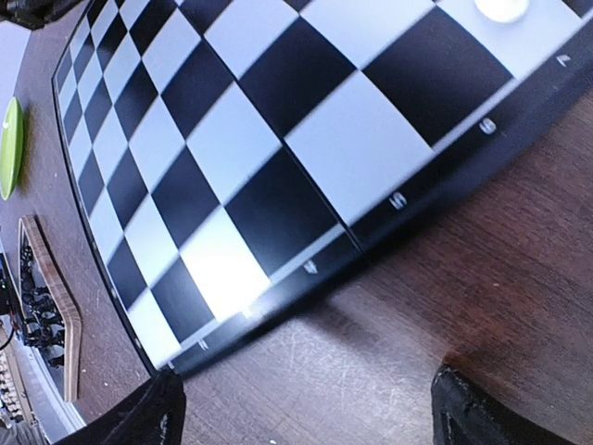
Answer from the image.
What distance separates point (x=31, y=269) from point (x=44, y=278), in centimeters?
=> 12.3cm
Would you say point (x=470, y=228) or point (x=44, y=278) is farther from the camera?
=> point (x=44, y=278)
Estimate the camera's range to point (x=170, y=427). (Unit: centimeters)
=> 7.9cm
does point (x=31, y=269) exceed 20cm in distance from the camera
=> yes
What is the depth value of point (x=82, y=301), in centimeters?
=> 21.5cm
